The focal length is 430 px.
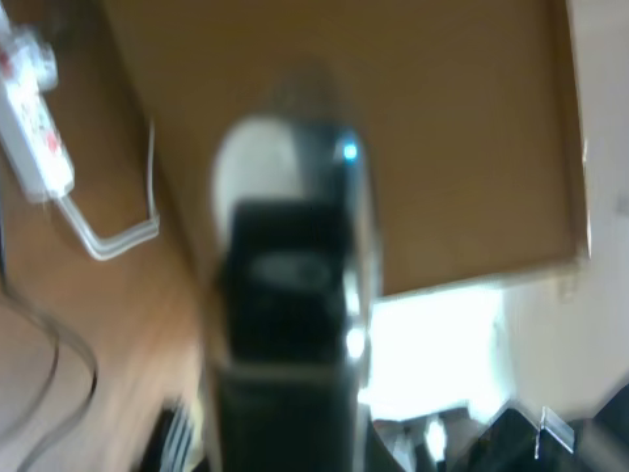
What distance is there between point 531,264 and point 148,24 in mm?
913

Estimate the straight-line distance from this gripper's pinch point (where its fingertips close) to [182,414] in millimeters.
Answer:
583

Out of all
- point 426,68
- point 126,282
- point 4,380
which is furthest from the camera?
point 426,68

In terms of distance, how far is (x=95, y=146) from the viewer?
59.3cm

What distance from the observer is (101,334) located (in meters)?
0.484

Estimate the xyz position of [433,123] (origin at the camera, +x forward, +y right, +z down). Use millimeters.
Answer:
(837, 233, -220)

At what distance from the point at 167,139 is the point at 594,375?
3.334 metres

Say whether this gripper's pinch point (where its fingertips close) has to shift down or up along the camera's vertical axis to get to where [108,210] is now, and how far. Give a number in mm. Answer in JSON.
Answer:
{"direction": "up", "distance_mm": 69}

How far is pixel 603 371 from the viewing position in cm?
297.5

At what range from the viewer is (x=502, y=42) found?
2.616ft

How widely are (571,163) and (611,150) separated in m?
2.165

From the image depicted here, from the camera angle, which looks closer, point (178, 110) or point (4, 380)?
point (4, 380)

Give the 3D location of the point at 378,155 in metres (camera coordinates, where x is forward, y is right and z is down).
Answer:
(0.855, 0.127, -0.161)

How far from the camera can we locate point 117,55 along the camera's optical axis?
768 mm

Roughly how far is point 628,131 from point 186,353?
2.896m

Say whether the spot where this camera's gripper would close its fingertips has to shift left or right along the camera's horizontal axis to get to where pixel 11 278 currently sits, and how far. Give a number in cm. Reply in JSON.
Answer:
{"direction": "left", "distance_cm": 26.9}

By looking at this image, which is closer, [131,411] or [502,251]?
[131,411]

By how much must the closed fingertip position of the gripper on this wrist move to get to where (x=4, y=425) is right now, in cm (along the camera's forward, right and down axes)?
(23.2, -24.0, 11.4)

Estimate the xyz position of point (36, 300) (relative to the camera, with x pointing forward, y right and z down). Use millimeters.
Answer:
(396, -262, 61)

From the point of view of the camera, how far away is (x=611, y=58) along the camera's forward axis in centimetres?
242.3

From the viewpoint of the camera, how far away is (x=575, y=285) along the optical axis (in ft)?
9.240

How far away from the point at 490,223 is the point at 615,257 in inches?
96.88

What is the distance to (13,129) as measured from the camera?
16.01 inches

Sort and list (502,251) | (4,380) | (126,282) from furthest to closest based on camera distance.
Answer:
(502,251)
(126,282)
(4,380)

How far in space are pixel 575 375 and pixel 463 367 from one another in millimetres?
889

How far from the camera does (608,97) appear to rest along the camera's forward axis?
2482 mm

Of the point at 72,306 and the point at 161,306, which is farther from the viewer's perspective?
the point at 161,306
